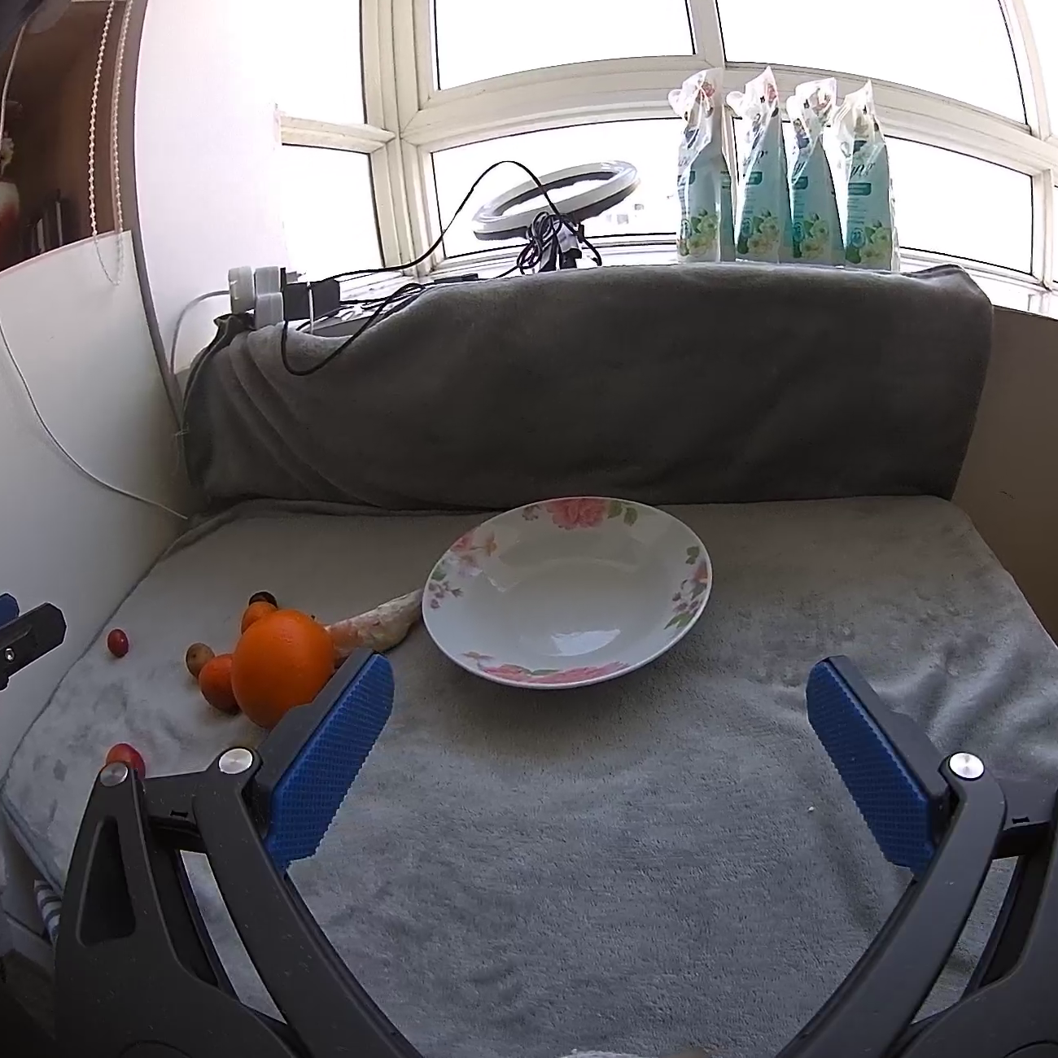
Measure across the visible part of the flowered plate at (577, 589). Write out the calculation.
Physical span: about 17.5 cm
Opposite edges: (422, 608), (709, 576)
Span in the image = sqrt((709 - 422)^2 + (608 - 576)^2) = 289 px
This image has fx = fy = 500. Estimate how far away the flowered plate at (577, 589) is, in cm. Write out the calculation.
Distance from the camera = focal length * physical span / span in the image = 500 * 17.5 / 289 = 30.3 cm
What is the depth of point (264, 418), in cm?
42.5
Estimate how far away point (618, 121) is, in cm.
85.7
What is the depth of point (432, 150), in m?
0.91
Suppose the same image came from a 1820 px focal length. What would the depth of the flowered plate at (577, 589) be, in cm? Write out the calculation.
Distance from the camera = focal length * physical span / span in the image = 1820 * 17.5 / 289 = 110.2 cm
